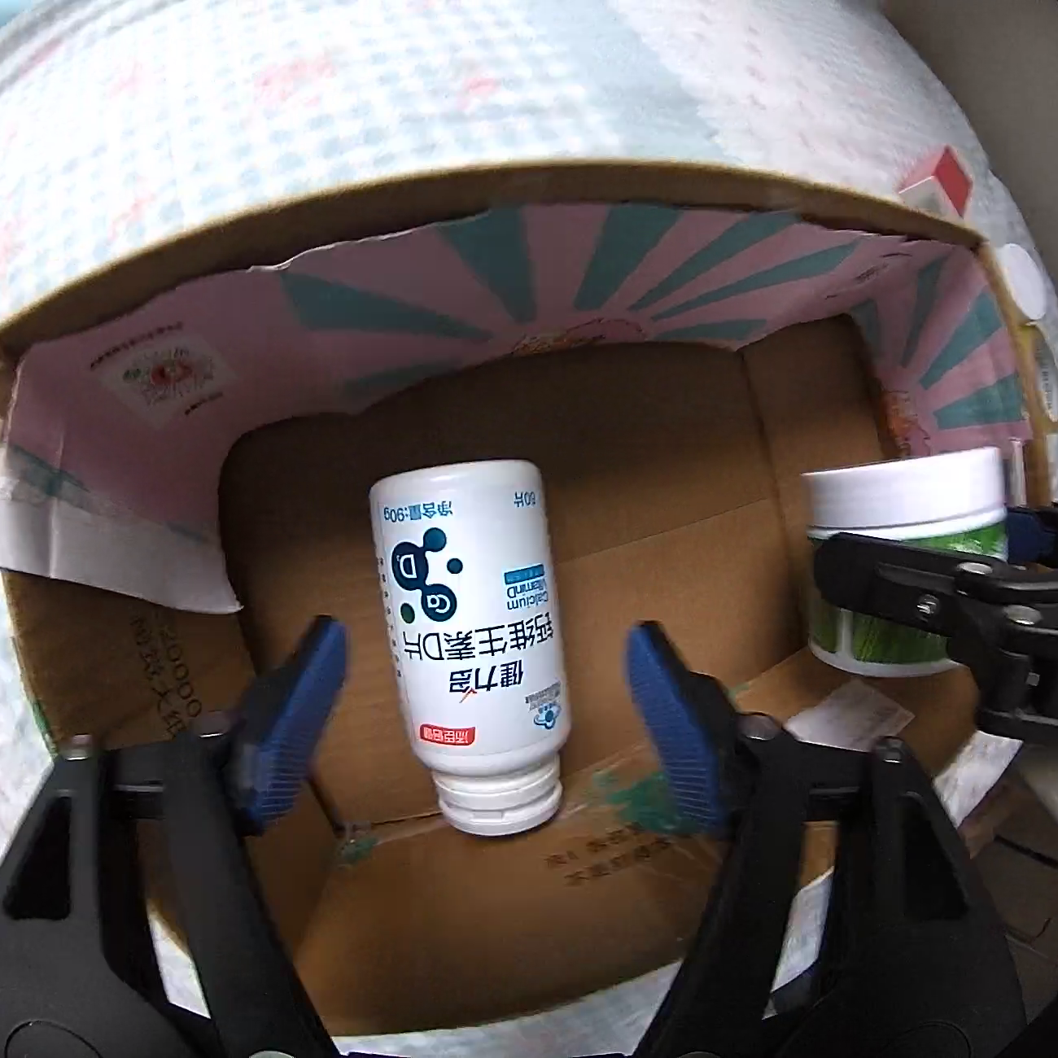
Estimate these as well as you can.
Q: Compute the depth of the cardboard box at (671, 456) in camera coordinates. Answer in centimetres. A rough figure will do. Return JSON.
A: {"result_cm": 17}
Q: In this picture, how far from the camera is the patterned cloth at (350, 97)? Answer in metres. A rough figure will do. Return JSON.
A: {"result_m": 0.16}
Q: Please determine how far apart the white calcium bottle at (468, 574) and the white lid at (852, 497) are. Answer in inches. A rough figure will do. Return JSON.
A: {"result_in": 4}
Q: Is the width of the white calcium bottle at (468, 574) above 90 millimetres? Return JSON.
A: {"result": false}
